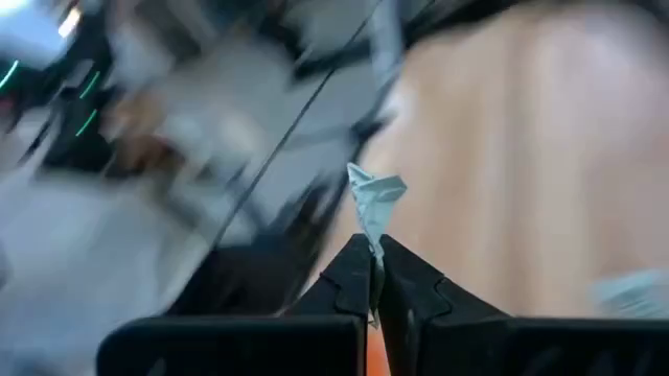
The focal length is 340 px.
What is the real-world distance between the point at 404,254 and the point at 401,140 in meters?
0.323

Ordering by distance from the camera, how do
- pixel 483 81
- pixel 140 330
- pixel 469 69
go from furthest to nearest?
pixel 469 69 > pixel 483 81 > pixel 140 330

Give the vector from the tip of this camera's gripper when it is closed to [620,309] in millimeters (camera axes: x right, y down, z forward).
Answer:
(142, 45, 72)

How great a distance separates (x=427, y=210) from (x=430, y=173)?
48mm

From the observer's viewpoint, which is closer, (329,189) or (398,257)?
(398,257)

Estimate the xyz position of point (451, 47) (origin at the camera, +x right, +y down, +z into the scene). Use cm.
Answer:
(16.9, -21.5, 50.2)

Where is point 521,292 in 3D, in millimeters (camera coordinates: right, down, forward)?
(117, 64, 214)

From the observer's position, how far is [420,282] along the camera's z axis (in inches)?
2.85

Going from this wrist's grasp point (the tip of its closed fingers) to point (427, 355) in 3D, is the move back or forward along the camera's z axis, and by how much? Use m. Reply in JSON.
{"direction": "back", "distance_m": 0.049}

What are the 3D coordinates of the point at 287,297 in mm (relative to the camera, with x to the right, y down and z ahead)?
(-46, 98, 314)

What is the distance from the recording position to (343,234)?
337mm

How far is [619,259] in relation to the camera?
0.199 meters

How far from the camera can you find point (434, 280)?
0.242 ft

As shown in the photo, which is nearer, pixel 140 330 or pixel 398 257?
pixel 140 330

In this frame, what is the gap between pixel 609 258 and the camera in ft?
0.664

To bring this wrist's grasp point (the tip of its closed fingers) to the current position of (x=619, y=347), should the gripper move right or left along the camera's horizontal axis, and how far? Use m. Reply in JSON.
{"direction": "right", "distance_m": 0.019}

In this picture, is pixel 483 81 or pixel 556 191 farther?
pixel 483 81

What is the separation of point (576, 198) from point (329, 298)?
0.244m

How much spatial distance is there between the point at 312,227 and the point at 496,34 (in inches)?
14.60

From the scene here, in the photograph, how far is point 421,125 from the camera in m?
0.399

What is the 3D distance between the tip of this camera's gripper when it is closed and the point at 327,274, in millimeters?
35

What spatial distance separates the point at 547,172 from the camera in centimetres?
26.6

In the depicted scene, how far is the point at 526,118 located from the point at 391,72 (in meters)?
0.261

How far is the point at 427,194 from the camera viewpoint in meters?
0.316

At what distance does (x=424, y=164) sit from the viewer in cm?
34.8

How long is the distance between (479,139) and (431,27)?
31.5cm

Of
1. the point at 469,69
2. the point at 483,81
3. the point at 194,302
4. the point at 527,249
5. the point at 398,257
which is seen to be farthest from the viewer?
the point at 194,302
